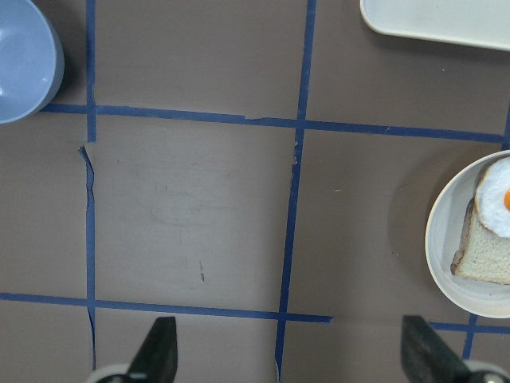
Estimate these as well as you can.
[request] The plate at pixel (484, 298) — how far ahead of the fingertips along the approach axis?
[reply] Close to 28.1 centimetres.
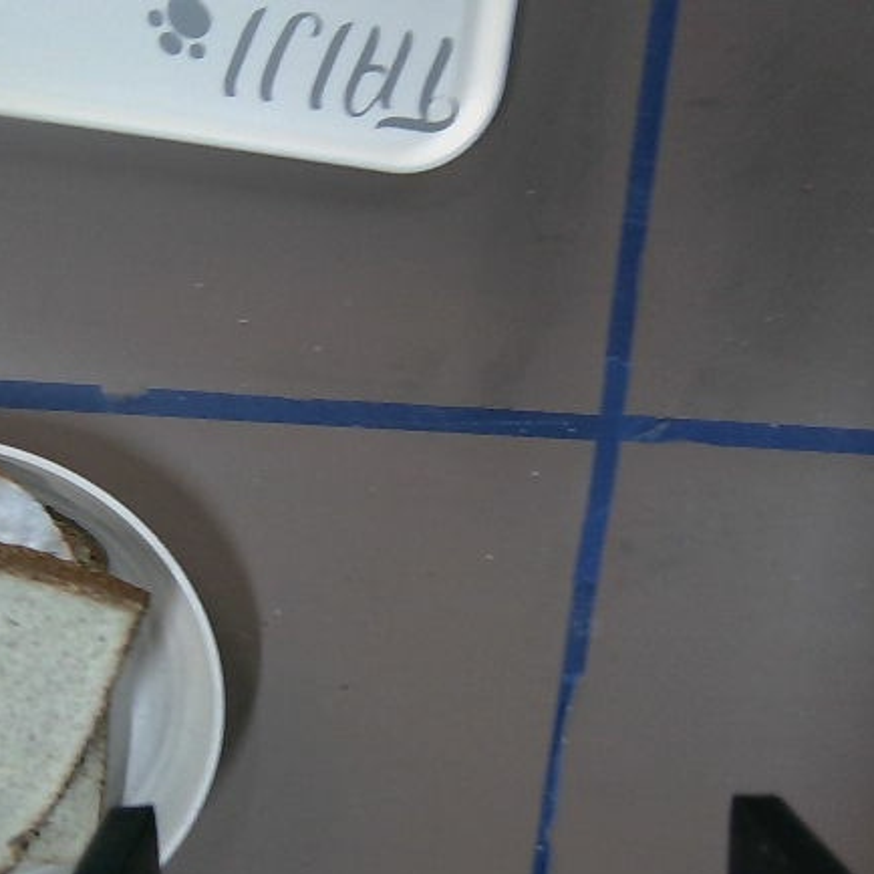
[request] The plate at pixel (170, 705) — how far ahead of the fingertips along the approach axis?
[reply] Close to 18.9 centimetres.
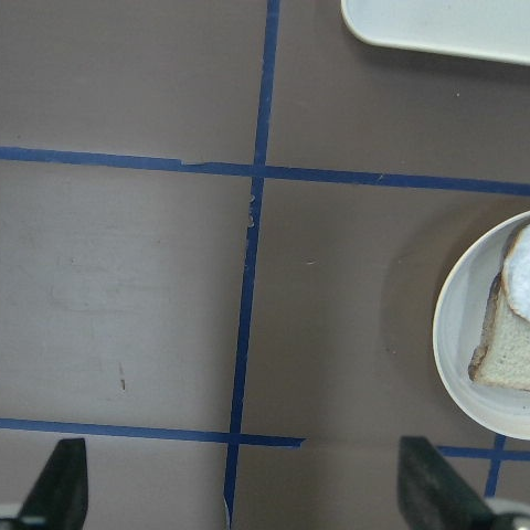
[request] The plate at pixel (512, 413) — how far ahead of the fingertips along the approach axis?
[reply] Close to 27.9 centimetres.
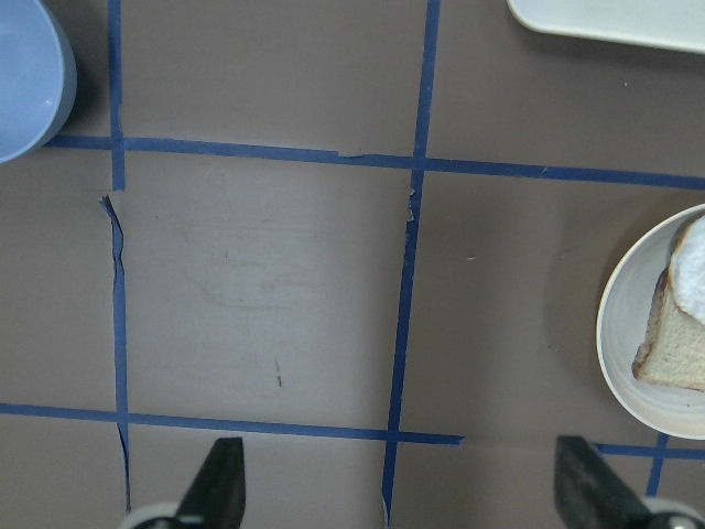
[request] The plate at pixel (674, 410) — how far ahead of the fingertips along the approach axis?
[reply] Close to 27.1 centimetres.
